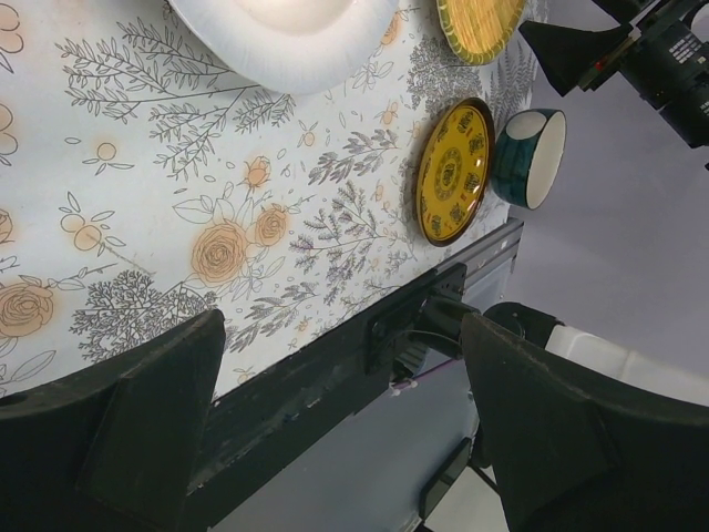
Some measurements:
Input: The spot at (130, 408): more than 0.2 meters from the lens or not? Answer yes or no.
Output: no
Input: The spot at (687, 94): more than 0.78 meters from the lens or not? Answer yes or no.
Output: no
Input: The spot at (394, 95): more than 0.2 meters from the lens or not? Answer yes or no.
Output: yes
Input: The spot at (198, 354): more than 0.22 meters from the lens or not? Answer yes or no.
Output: no
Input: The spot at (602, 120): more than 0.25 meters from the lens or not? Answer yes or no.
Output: yes
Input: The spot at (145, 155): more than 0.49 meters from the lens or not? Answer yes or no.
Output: no
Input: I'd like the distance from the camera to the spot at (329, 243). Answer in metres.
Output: The spot at (329, 243) sits about 0.346 meters away.
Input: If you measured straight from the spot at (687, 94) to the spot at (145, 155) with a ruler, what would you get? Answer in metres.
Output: It comes to 0.443 meters.
